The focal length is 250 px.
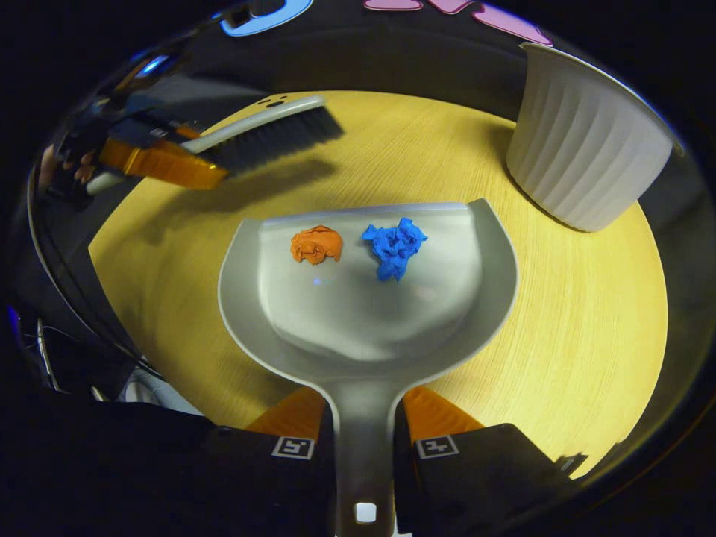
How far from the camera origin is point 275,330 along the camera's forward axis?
14.9 cm

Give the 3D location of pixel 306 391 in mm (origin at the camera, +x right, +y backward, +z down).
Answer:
(-28, -111, 75)

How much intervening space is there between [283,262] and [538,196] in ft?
0.837

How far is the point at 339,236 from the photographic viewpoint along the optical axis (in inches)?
6.63

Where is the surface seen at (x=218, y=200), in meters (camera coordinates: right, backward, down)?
(-0.166, -0.240, -0.093)

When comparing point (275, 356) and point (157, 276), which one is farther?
point (157, 276)

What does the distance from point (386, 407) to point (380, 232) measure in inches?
4.86

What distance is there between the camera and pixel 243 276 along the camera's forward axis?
0.155 meters

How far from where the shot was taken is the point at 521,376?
12.4 centimetres

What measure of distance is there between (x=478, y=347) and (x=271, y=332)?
124mm

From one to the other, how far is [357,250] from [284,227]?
0.208 feet

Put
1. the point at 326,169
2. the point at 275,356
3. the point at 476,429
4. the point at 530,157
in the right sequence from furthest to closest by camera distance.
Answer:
the point at 326,169, the point at 530,157, the point at 275,356, the point at 476,429

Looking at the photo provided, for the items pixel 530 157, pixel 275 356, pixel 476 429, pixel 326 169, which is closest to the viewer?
pixel 476 429

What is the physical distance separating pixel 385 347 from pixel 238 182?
268 millimetres

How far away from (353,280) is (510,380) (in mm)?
140

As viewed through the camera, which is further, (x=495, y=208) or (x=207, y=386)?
(x=495, y=208)

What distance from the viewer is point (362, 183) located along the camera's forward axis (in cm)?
22.3

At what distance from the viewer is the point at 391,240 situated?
0.532 feet

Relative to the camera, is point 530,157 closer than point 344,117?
Yes

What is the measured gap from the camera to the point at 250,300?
15.0 cm

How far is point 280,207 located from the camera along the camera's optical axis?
0.219m

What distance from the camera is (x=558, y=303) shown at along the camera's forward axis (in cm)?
14.5

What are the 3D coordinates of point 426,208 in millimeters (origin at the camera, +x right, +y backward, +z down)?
(50, -166, -50)
